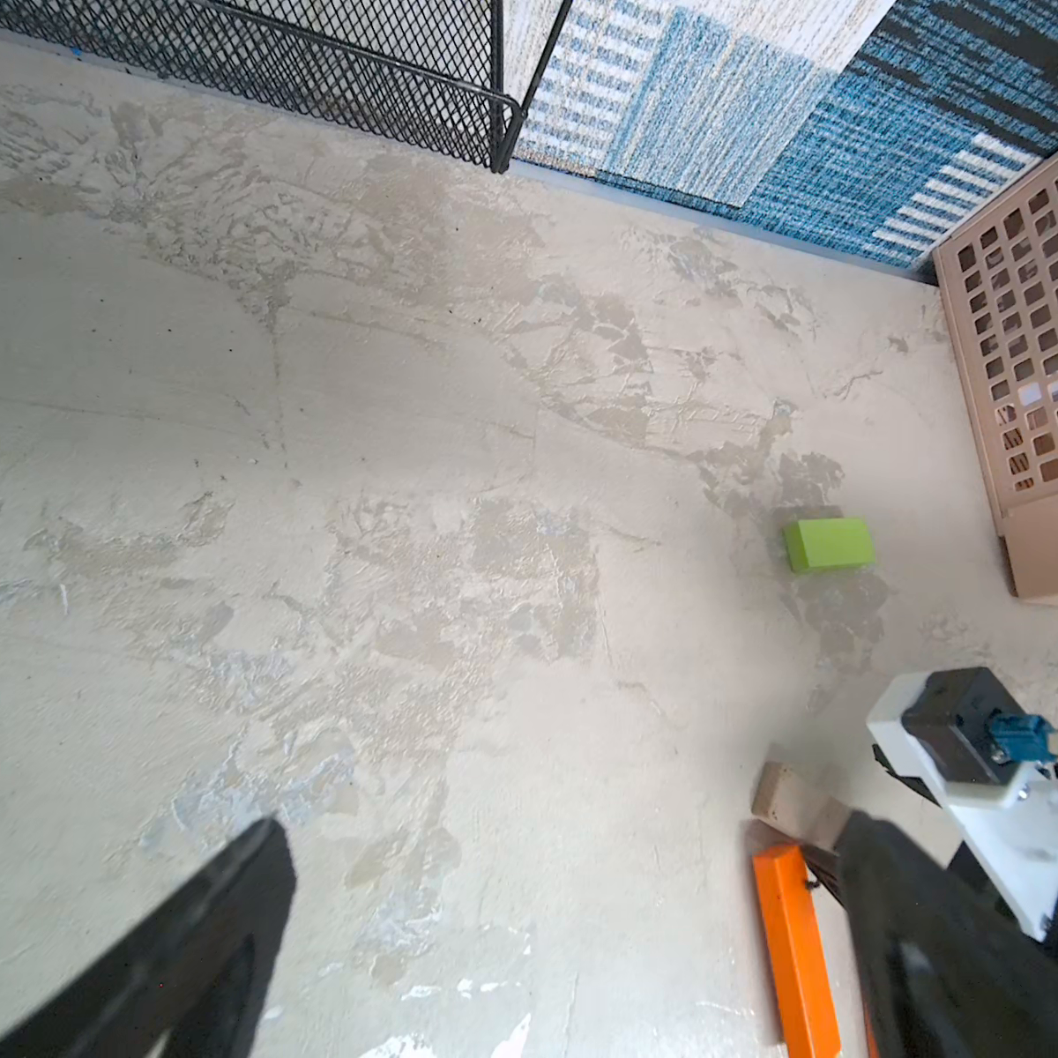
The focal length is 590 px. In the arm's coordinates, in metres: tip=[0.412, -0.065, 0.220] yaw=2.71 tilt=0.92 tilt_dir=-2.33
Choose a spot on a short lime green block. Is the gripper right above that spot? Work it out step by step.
Short lime green block: pixel (828, 541)
Going straight down, the gripper lands at: (418, 800)
Offset right in the image: about 0.242 m
Offset up in the image: about 0.139 m
Image right, in the arm's axes = (cos(yaw), sin(yaw)) = (cos(2.71), sin(2.71)) = (-0.908, 0.418)
Image up, in the arm's axes = (-sin(yaw), cos(yaw)) = (-0.418, -0.908)
Move = offset right * image right + offset up * image up = 0.242 * (-0.908, 0.418) + 0.139 * (-0.418, -0.908) = (-0.278, -0.025) m
New position = tip + move = (0.412, -0.065) + (-0.278, -0.025) = (0.134, -0.090) m
Distance to move = sqrt((-0.278)^2 + (-0.025)^2) = 0.279 m
Lined up (within 0.02 m)? 0.279 >= 0.02, so no
